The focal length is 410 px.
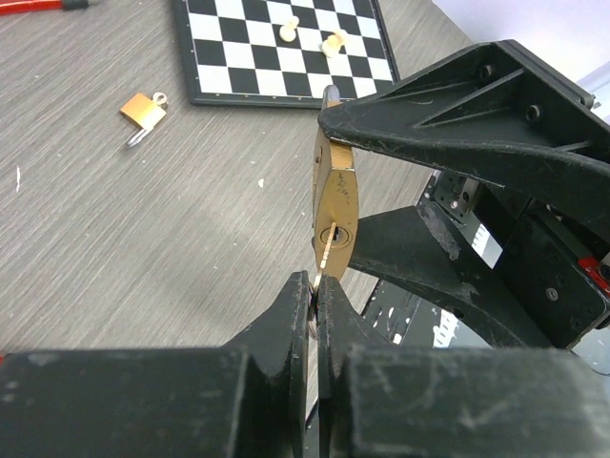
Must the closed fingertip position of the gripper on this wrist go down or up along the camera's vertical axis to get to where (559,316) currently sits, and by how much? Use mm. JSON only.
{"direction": "down", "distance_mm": 18}

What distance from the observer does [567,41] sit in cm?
71.1

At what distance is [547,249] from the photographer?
170mm

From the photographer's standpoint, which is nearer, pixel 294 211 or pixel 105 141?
pixel 105 141

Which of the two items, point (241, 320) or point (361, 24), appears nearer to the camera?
point (241, 320)

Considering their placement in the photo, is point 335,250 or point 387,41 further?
point 387,41

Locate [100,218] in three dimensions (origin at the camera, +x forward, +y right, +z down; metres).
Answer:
(0.416, -0.204, -0.011)

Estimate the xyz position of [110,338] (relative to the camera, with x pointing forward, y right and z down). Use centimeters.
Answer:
(39.1, -18.3, 10.3)

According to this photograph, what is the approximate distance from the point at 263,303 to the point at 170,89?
0.271 metres

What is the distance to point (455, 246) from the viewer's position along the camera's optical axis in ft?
0.698

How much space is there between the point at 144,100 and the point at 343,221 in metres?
0.371

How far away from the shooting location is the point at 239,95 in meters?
0.495

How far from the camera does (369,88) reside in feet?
1.919

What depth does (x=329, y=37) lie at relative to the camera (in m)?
0.555

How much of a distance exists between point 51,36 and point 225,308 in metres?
0.345

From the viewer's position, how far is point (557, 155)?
0.416 feet

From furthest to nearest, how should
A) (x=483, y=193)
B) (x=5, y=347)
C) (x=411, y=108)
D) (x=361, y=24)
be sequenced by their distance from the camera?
1. (x=361, y=24)
2. (x=5, y=347)
3. (x=483, y=193)
4. (x=411, y=108)

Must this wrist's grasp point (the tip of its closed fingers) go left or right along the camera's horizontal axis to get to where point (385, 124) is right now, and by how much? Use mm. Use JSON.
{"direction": "right", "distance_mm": 29}

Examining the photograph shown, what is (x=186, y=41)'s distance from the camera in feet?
1.595

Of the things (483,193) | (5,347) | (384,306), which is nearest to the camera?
(483,193)

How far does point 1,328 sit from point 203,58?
345mm

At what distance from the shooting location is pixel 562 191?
0.430 feet

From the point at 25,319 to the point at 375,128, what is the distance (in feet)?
1.202

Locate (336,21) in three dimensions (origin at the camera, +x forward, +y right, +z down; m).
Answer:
(0.593, 0.047, -0.300)

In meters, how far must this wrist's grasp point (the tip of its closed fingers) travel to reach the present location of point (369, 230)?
0.077

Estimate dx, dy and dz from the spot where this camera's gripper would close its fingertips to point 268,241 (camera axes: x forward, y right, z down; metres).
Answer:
(0.331, -0.044, -0.004)

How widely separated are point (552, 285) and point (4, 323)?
417 millimetres
